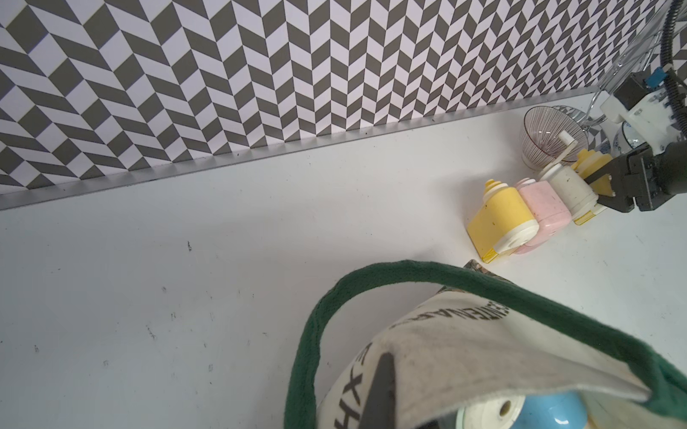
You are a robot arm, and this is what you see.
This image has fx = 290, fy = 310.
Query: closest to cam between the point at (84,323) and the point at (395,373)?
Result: In the comparison between the point at (84,323) and the point at (395,373), the closer to the camera is the point at (395,373).
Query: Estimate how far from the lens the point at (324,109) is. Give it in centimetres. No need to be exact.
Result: Along the camera's viewing axis, the point at (324,109) is 48 cm out.
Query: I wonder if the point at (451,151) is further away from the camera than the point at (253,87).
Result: yep
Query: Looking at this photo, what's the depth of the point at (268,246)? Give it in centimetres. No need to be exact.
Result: The point at (268,246) lies at roughly 40 cm from the camera.
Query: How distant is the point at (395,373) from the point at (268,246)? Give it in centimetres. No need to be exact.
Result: The distance from the point at (268,246) to the point at (395,373) is 34 cm.
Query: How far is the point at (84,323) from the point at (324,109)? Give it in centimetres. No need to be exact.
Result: The distance of the point at (84,323) from the point at (324,109) is about 40 cm.
